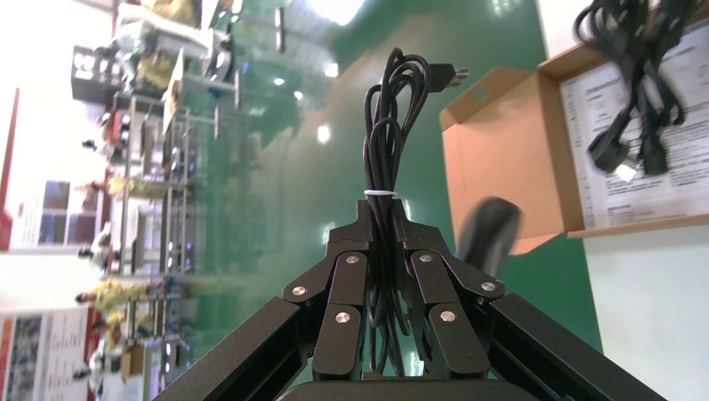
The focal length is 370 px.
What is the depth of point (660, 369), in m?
0.40
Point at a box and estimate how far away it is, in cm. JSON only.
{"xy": [503, 121], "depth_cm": 52.1}
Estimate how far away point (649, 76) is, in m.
0.40
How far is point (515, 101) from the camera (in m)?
0.51
